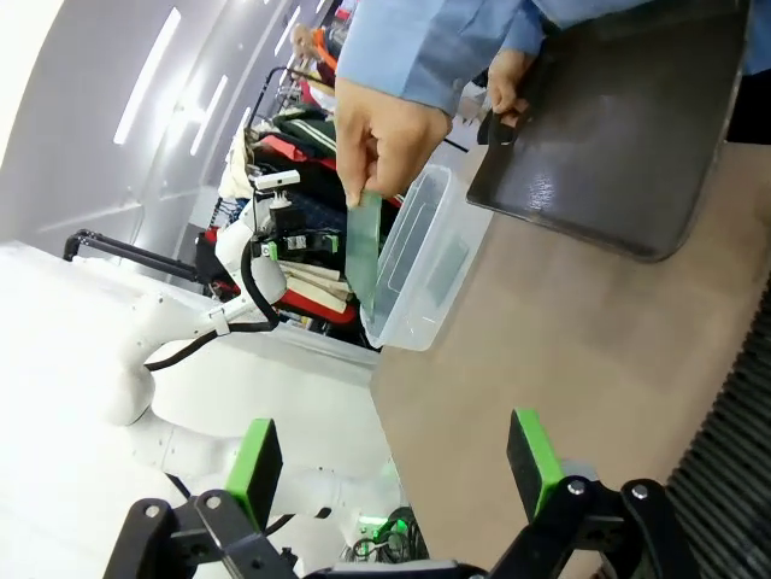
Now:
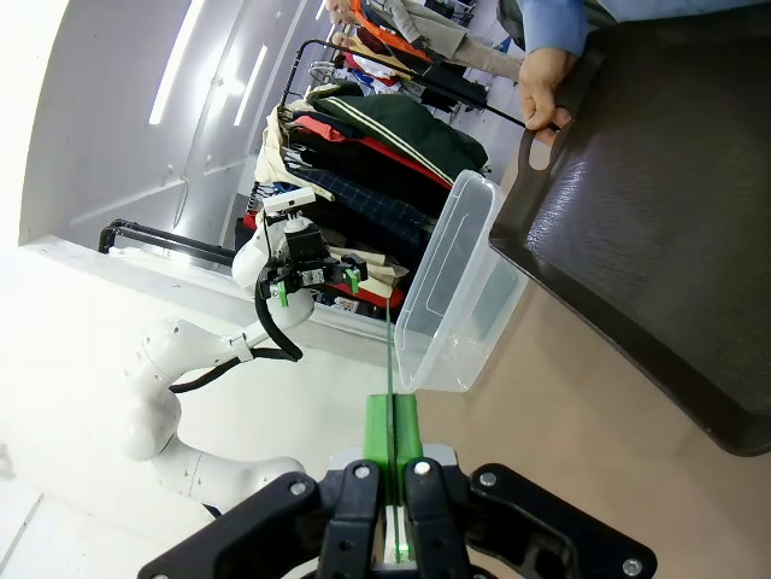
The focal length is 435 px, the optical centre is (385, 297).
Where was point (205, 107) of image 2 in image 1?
[166, 133]
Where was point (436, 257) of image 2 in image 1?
[396, 245]
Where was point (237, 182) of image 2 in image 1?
[190, 212]
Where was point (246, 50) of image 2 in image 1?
[208, 79]
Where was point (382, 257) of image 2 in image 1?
[337, 273]
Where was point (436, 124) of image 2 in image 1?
hidden
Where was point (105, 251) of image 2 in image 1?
[69, 259]
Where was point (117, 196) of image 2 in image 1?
[79, 211]
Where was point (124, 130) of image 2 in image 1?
[92, 146]
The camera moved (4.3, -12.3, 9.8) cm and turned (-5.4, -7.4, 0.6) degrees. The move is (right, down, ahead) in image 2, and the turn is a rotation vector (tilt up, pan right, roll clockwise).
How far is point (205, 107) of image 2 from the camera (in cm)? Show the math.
Same point in image 1: (166, 133)
Lens distortion: too large to triangulate
Depth by eye ~ 373.9 cm
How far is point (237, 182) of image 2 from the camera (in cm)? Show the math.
Same point in image 1: (190, 212)
Lens distortion: too large to triangulate
Depth by eye ~ 599.3 cm
